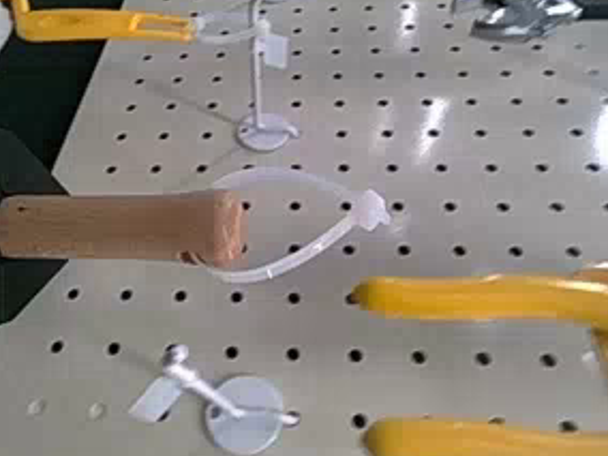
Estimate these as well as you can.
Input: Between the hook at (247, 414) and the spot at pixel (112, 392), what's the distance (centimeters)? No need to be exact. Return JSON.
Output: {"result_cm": 6}
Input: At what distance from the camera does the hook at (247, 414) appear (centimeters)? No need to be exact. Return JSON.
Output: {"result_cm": 20}
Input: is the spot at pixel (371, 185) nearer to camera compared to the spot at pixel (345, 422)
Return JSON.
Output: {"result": false}
